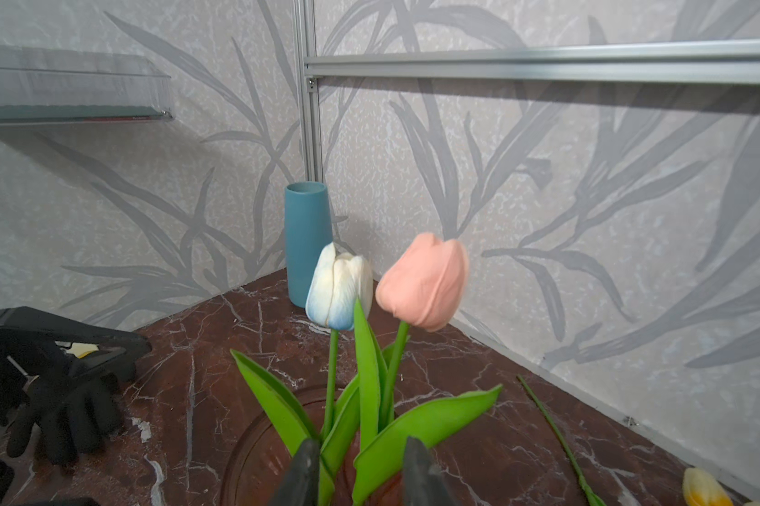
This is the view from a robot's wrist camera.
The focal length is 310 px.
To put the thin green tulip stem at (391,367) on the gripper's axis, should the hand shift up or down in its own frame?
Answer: down
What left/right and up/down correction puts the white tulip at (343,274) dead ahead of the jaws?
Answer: left by 1.0 centimeters / up by 1.5 centimeters
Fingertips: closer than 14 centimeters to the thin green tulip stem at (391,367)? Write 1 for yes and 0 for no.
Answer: 1
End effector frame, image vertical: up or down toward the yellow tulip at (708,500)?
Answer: down
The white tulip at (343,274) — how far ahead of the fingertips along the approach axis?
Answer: 8.4 centimeters
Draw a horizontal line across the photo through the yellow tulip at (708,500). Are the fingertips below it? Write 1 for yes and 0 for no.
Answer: 0
